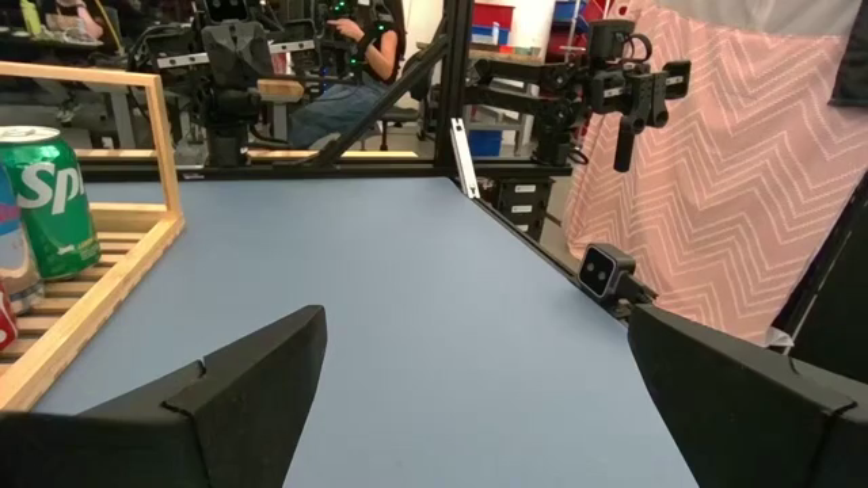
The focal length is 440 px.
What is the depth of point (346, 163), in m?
0.76
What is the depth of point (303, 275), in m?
0.43
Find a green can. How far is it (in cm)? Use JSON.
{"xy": [37, 156], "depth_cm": 34.1}
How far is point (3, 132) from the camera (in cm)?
34.6
